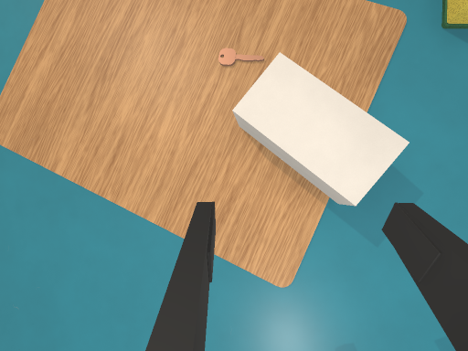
Determine the axial distance between the fingertips and the key near (x=234, y=57). (in cm) Format: JSON
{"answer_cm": 21.0}
Determine the axial distance between the fingertips and the point at (x=193, y=87). (in cm) Format: JSON
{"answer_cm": 20.0}
Determine the axial distance between the fingertips and the block near (x=317, y=131). (in cm) Format: JSON
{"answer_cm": 10.5}
Determine the axial distance between the fingertips and the point at (x=293, y=218). (in cm) Format: JSON
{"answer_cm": 9.9}
Determine the axial distance between the fingertips and the point at (x=357, y=25). (in cm) Format: JSON
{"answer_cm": 21.3}
Operator check: the block near (x=317, y=131) left or right of TCP? Format: JSON
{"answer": "right"}
Compute the lateral displacement of the key near (x=234, y=57) from the center of the fingertips. (in cm) Format: JSON Positive means right.
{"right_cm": -2.8}
